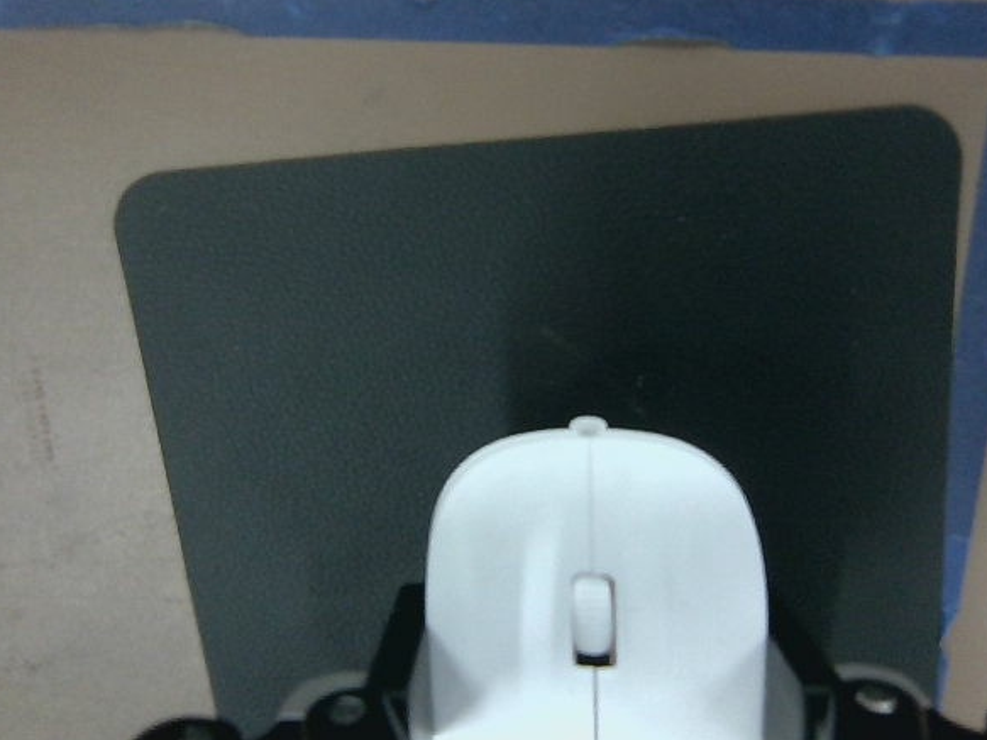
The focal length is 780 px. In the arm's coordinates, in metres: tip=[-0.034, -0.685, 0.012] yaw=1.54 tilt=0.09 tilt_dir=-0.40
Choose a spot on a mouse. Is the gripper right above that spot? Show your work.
Mouse: pixel (596, 588)
Going straight down, the gripper lands at: (586, 627)
Offset right in the picture ≈ 0.000 m
Offset up in the picture ≈ 0.026 m
Picture right, in the arm's axes = (cos(yaw), sin(yaw)) = (cos(1.54), sin(1.54)) = (0.031, 1.000)
Picture up, in the arm's axes = (-sin(yaw), cos(yaw)) = (-1.000, 0.031)
Move = offset right * picture right + offset up * picture up = 0.000 * (0.031, 1.000) + 0.026 * (-1.000, 0.031) = (-0.026, 0.001) m
Target = tip + move = (-0.034, -0.685) + (-0.026, 0.001) = (-0.060, -0.684) m
Distance to move = sqrt((-0.026)^2 + 0.001^2) = 0.026 m
Lined up (within 0.02 m)? 0.026 >= 0.02, so no
